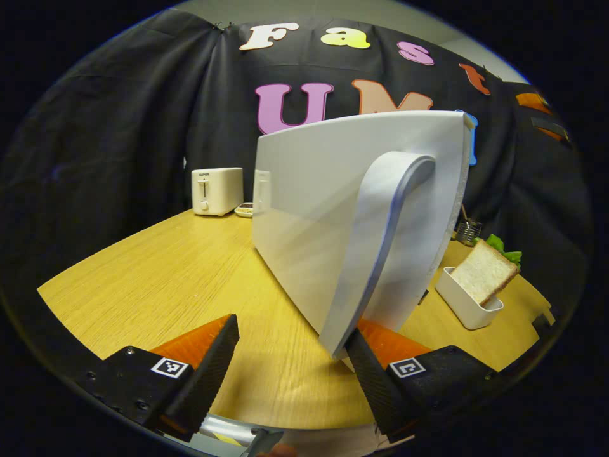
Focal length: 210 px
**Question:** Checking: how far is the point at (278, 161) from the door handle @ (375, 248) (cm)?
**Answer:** Around 18.9 centimeters, point to point.

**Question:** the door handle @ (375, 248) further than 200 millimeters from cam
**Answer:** nope

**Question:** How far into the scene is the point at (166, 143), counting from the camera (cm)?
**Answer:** 55.3 centimeters.

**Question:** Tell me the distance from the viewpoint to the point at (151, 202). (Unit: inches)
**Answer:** Somewhere near 21.4 inches.

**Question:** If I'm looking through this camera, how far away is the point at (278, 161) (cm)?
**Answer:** It's 23.0 centimeters away.

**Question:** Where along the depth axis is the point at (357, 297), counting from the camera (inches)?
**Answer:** Roughly 3.7 inches from the viewpoint.

